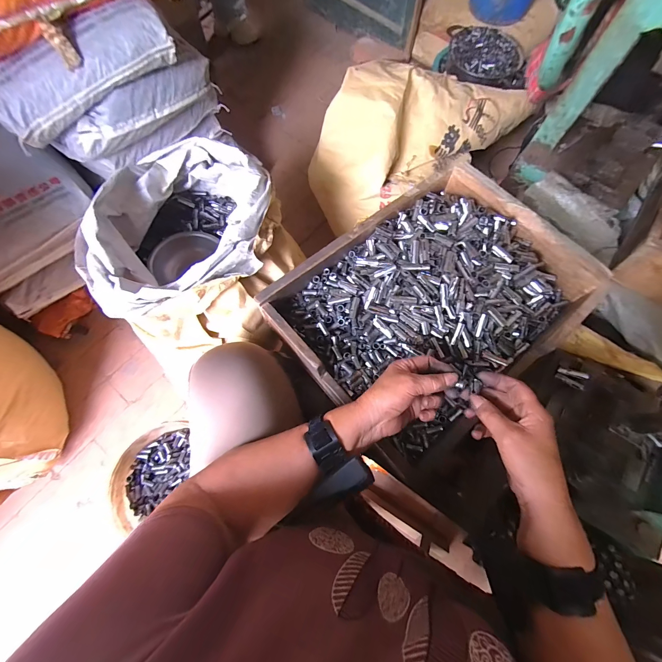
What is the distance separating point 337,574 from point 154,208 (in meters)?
0.68

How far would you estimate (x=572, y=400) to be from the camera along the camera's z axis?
450 mm

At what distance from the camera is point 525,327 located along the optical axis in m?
0.51

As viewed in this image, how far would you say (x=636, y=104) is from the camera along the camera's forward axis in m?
0.65

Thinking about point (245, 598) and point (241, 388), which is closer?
point (245, 598)

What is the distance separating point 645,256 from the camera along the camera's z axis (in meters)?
0.51

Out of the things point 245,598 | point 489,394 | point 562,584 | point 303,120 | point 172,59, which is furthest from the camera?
point 303,120

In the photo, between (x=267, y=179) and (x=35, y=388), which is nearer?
(x=267, y=179)

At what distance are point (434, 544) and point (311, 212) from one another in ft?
3.44

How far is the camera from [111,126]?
2.290 ft

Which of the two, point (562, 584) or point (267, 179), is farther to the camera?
point (267, 179)

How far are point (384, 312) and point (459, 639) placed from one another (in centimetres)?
38.0

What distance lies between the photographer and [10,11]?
0.52 m

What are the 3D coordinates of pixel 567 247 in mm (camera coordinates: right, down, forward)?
(368, -130, 474)

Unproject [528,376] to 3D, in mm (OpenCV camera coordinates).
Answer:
(316, 72, 487)

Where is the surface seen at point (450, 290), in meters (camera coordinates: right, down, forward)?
(0.188, -0.064, 0.478)

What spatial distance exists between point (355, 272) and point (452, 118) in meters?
0.55

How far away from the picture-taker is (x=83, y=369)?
86.0 cm

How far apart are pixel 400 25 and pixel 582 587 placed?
1.70 metres

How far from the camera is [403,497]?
2.560 feet

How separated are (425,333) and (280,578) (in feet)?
1.21

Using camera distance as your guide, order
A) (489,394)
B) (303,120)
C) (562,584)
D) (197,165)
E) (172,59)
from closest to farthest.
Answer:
(562,584)
(489,394)
(197,165)
(172,59)
(303,120)

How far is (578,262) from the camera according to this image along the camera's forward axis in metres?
0.47
